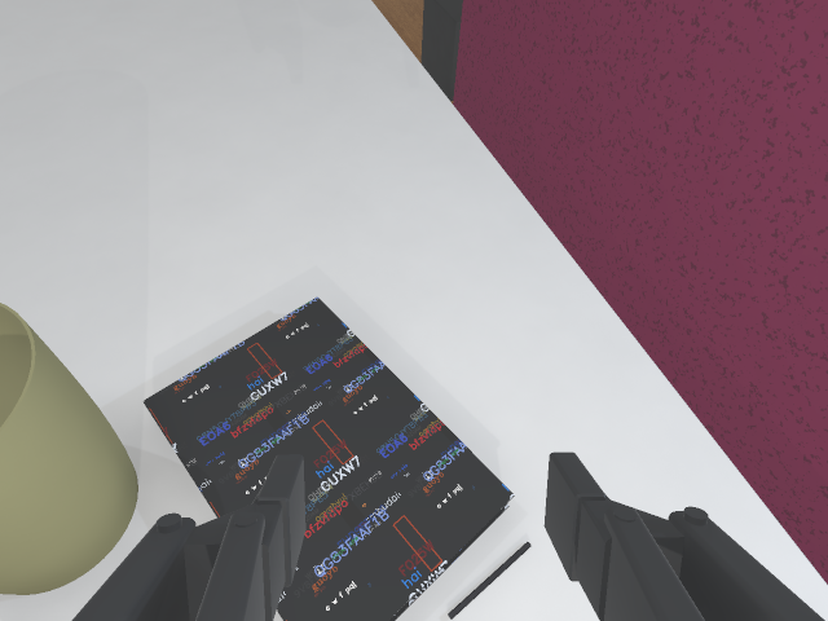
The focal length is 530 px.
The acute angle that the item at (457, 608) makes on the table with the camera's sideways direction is 38°.
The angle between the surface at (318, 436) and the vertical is 90°.
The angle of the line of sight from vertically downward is 39°.
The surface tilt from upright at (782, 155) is 0°.
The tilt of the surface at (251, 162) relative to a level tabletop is 0°.
